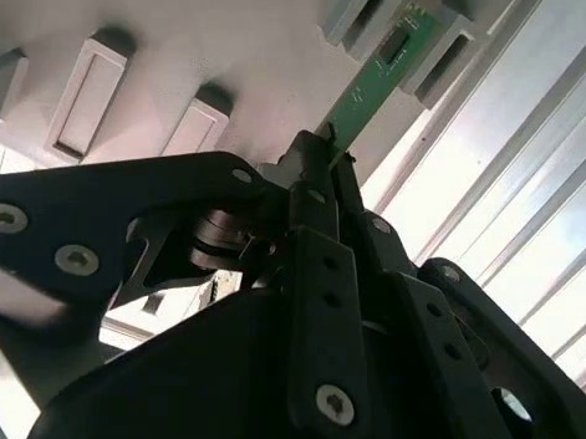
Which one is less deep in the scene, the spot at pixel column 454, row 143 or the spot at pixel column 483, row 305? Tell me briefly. Should be the spot at pixel column 483, row 305.
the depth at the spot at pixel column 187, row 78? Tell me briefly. About 20.8 cm.
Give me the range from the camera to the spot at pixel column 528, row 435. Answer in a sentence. I'd estimate 9.6 cm.
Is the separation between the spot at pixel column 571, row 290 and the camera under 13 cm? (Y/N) N
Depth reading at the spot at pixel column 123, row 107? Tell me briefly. 21.4 cm, roughly.
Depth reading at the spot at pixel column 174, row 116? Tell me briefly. 21.8 cm.
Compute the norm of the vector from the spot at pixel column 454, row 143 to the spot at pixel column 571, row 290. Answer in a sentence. They're about 12.4 cm apart.
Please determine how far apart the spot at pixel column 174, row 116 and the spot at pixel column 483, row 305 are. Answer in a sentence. They're about 15.5 cm apart.
